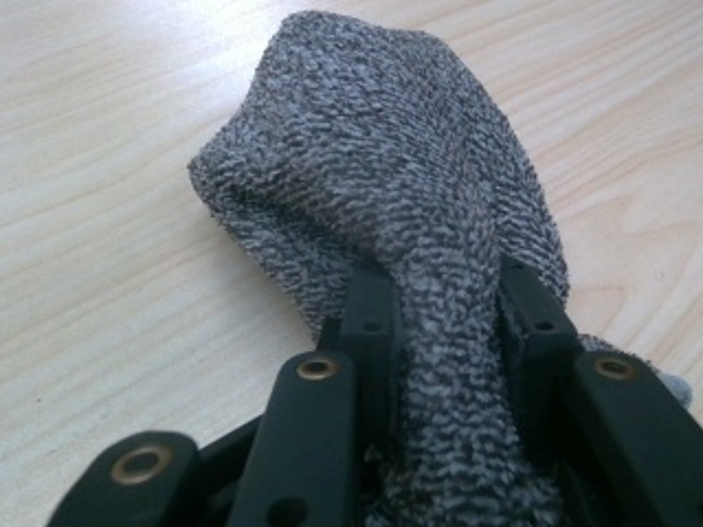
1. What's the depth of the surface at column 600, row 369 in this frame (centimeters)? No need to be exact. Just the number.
7
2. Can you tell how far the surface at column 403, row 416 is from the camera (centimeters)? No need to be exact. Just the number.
8
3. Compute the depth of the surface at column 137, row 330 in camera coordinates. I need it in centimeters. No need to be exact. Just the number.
13
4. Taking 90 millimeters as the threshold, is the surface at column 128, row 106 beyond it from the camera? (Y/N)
Y
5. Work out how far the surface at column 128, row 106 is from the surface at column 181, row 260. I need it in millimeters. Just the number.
68
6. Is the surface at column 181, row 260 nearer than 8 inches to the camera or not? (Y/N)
Y
